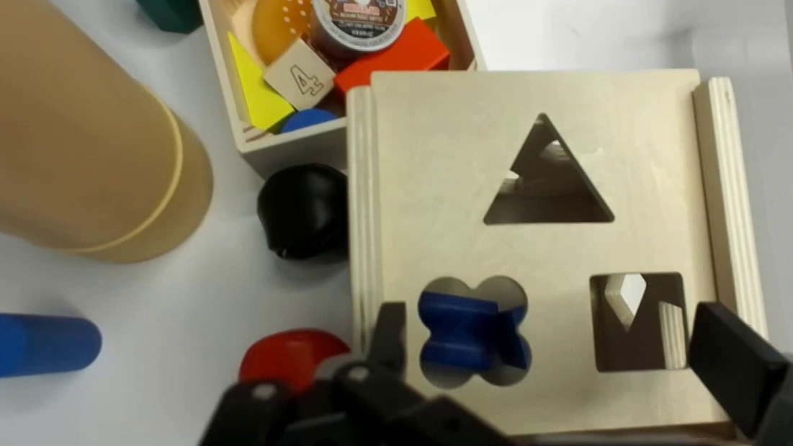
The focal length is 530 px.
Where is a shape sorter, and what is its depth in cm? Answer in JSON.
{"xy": [436, 181], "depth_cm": 18.2}
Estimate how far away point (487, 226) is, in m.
0.181
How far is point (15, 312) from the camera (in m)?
0.298
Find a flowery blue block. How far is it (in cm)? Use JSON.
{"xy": [458, 331], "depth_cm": 18.1}
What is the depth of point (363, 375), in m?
0.114
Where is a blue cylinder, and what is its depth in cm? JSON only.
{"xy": [39, 344], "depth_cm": 24.7}
